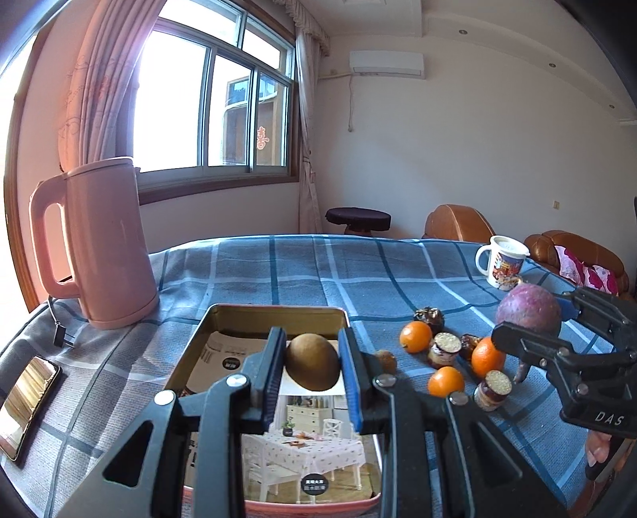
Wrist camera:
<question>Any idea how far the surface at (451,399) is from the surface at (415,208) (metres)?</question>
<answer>2.584 metres</answer>
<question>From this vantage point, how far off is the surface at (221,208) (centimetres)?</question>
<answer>145.5 centimetres</answer>
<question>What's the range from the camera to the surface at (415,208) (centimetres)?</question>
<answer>232.2 centimetres</answer>
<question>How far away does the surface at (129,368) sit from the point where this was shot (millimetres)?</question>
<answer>198 millimetres</answer>
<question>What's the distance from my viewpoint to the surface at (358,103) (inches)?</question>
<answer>82.7 inches</answer>
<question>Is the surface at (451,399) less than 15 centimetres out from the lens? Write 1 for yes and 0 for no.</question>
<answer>1</answer>
